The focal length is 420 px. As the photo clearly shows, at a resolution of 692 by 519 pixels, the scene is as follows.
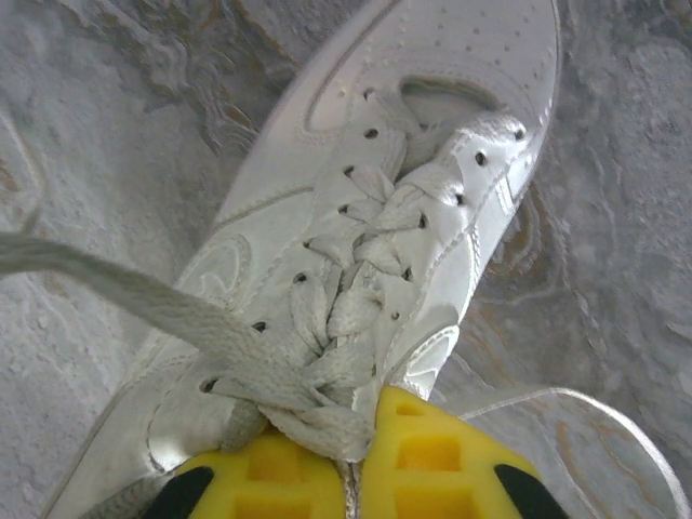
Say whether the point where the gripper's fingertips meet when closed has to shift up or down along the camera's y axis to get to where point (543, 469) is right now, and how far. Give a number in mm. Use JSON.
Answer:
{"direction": "down", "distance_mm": 47}

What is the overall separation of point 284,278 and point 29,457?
0.160m

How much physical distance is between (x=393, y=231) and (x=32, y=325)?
0.170 metres

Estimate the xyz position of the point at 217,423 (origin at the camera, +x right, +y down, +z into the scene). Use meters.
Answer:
(-0.020, 0.026, 0.066)

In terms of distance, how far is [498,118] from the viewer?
0.113 m

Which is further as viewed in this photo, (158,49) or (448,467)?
(158,49)

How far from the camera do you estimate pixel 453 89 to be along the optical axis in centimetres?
12.0

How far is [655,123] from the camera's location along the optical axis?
184mm

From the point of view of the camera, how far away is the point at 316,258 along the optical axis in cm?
9.1

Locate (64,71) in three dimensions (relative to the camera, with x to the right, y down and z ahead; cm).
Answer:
(-13.3, -8.8, 19.6)

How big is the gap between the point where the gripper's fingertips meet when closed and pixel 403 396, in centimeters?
1.8

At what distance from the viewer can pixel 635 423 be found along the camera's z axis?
6.50 inches

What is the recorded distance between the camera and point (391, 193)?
101 millimetres

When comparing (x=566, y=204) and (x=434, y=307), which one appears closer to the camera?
(x=434, y=307)

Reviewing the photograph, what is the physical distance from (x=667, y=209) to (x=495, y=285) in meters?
0.082

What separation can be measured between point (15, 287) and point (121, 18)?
0.133m

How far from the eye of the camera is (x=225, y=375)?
0.234 feet

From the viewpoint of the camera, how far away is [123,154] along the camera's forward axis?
0.189m

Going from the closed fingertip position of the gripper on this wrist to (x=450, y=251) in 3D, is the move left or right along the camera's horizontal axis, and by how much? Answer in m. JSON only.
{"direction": "right", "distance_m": 0.024}

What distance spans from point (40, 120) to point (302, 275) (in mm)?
181

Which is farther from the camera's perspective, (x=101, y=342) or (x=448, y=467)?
(x=101, y=342)

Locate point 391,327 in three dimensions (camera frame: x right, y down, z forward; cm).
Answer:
(0.9, 1.4, 8.7)

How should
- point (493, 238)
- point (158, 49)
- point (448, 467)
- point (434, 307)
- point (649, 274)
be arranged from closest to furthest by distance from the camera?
1. point (448, 467)
2. point (434, 307)
3. point (493, 238)
4. point (649, 274)
5. point (158, 49)

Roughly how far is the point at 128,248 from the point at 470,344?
151 mm

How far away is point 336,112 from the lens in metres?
0.126

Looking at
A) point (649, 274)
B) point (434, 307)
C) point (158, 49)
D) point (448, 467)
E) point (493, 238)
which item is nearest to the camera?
point (448, 467)

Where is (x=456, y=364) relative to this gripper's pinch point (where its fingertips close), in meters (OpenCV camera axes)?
(0.043, 0.007, 0.077)
